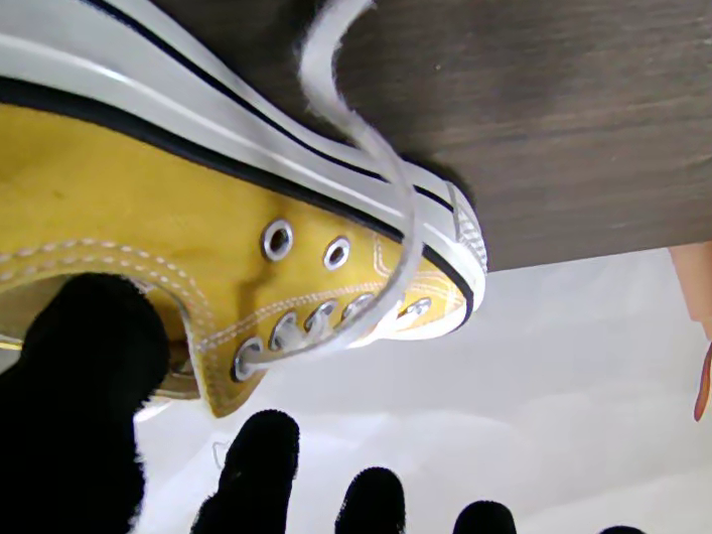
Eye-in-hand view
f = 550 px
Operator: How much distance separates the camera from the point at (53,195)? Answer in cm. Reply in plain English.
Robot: As far as I can tell, the point at (53,195) is 8.8 cm from the camera.
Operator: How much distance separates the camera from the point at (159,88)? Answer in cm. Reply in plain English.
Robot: As far as I can tell, the point at (159,88) is 10.0 cm from the camera.
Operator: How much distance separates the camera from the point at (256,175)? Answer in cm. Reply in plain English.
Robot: As far as I can tell, the point at (256,175) is 11.7 cm from the camera.
